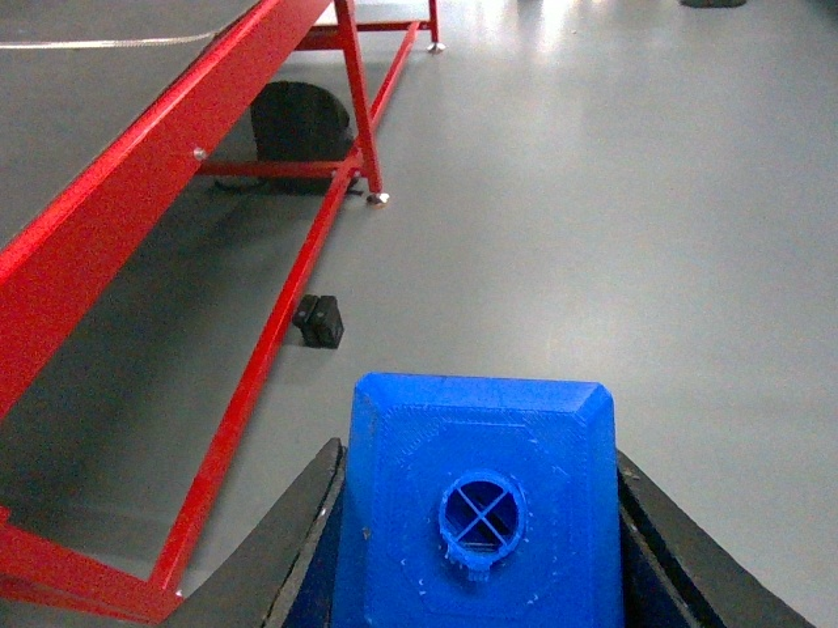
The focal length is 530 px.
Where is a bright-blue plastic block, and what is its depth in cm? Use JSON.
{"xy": [481, 523], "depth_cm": 7.7}
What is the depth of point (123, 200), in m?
0.67
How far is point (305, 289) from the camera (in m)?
1.64
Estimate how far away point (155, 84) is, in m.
0.76
